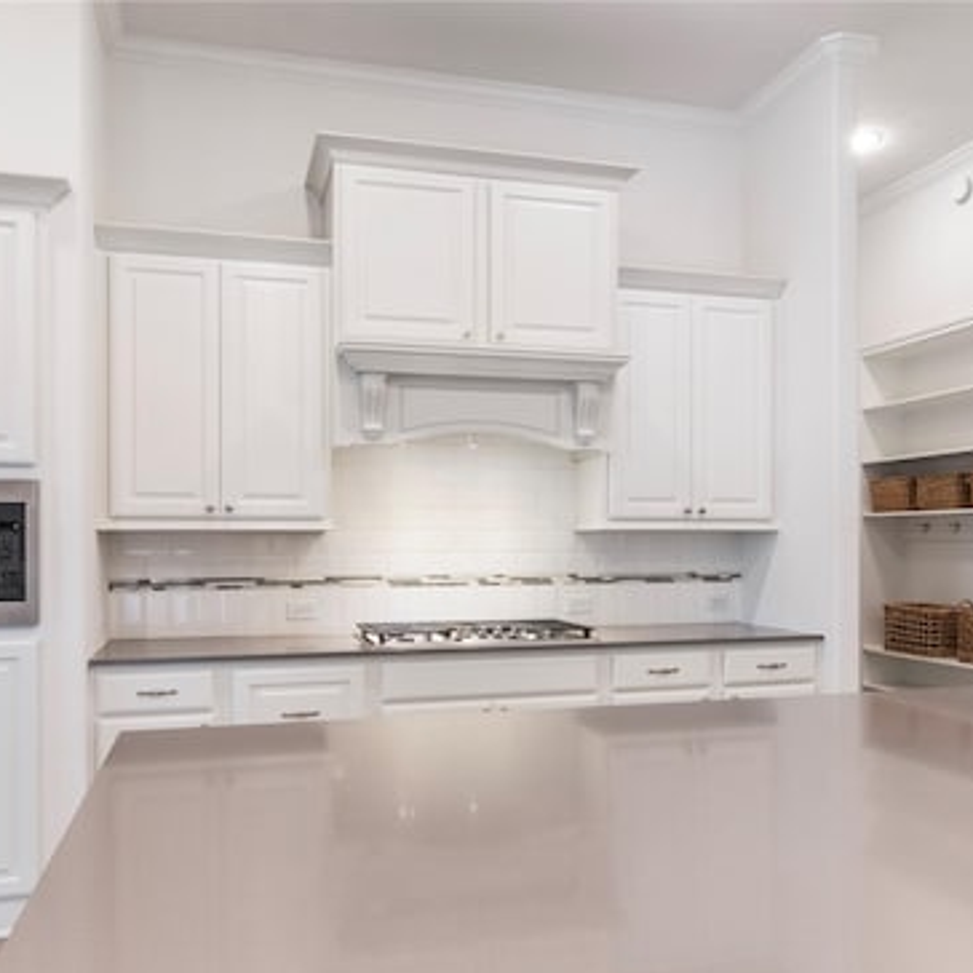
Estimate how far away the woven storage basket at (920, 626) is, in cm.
424.6
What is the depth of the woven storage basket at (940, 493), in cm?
428.3
